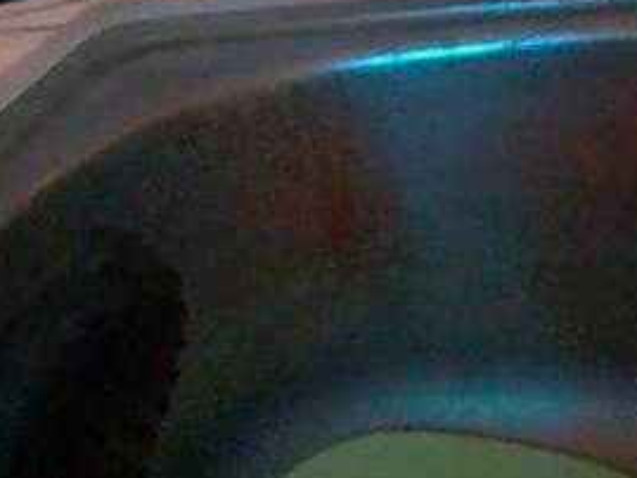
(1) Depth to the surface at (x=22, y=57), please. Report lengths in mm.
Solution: About 375 mm.
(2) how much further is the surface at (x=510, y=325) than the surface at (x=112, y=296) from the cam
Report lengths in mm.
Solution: 260 mm more distance.
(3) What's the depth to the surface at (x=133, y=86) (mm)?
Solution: Close to 331 mm.
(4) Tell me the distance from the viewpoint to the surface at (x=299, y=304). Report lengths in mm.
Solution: 341 mm from the camera.
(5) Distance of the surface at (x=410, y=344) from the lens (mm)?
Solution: I'd estimate 354 mm.
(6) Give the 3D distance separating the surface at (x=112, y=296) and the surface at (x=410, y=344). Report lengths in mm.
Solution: It comes to 276 mm.
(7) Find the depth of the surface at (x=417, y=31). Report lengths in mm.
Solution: Around 317 mm.
